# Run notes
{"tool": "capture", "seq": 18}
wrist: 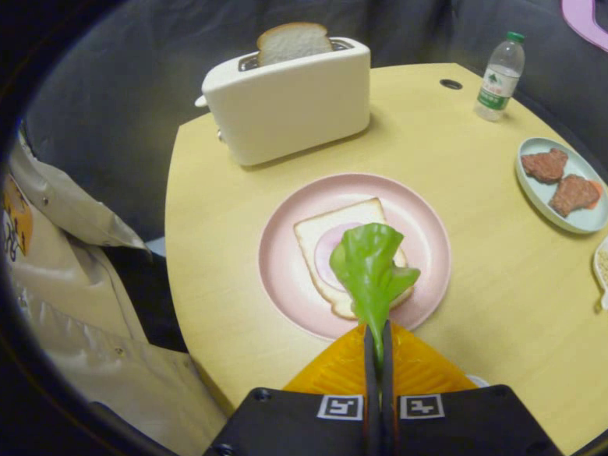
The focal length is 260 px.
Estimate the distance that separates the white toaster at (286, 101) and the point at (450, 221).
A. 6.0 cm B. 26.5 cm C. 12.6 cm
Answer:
B
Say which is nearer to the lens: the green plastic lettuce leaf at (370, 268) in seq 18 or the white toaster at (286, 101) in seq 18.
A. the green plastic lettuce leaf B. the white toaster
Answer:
A
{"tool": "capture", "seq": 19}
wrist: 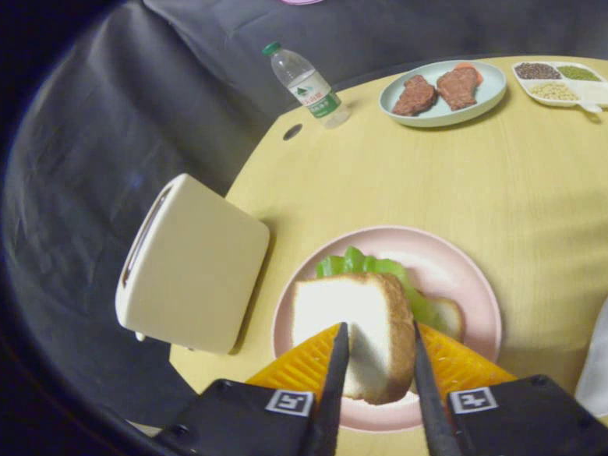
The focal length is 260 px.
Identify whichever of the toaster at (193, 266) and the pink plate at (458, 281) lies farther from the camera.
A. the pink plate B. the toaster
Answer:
B
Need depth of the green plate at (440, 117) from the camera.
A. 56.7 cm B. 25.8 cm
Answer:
B
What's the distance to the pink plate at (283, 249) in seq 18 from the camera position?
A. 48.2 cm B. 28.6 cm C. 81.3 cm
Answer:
B
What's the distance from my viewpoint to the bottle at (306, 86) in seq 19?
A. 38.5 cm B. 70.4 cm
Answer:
A
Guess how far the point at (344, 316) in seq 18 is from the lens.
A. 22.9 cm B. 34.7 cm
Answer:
A
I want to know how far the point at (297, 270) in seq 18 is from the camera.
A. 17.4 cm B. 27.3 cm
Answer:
B
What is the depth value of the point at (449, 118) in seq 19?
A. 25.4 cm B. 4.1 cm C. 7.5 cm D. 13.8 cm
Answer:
A
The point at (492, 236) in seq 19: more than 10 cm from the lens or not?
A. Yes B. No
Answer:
A
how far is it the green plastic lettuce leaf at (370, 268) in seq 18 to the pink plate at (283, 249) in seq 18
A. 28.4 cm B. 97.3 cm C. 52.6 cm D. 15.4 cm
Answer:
D
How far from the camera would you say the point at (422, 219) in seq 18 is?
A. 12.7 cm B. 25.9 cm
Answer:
B
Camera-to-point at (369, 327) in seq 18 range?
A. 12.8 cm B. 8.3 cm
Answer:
A
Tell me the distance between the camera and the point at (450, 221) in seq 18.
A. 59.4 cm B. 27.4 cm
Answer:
B
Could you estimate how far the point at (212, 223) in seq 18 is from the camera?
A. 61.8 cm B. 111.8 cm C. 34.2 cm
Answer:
C
